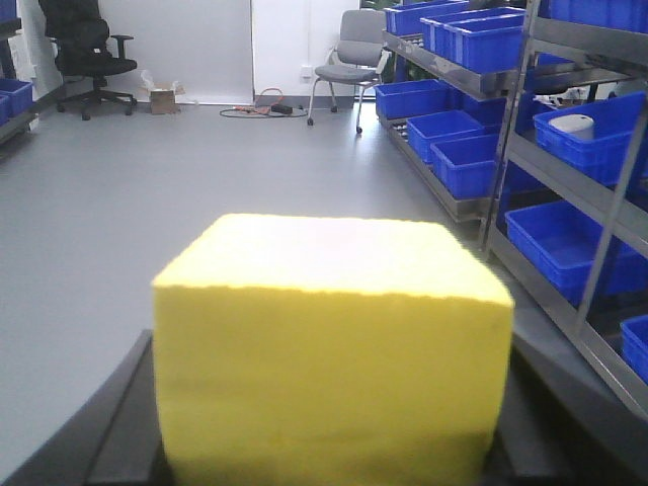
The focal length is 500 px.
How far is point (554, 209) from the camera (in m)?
1.94
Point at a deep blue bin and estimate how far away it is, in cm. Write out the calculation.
Position in the image: (410, 98)
Edges: (376, 102), (447, 94)
Size in pixels = √((447 - 376)² + (102 - 94)²) = 71 px
Actual size ≈ 48.5 cm
Depth = focal length × actual size / size in pixels = 500 × 48.5 / 71 = 341.5 cm
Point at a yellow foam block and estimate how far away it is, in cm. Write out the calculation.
Position in the image: (331, 351)
Edges: (154, 350), (508, 350)
Size in pixels = 508 - 154 = 354 px
Actual size ≈ 5.2 cm
Depth = focal length × actual size / size in pixels = 500 × 5.2 / 354 = 7.3 cm
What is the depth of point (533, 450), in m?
0.08
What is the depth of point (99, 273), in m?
1.96
